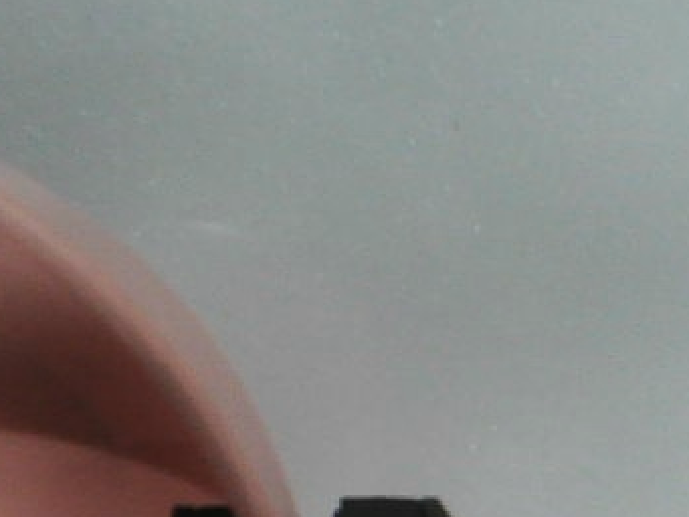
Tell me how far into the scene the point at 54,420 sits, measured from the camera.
about 5.8 inches
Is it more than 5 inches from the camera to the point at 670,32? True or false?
true
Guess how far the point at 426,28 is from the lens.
about 8.0 inches
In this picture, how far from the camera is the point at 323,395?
about 7.9 inches
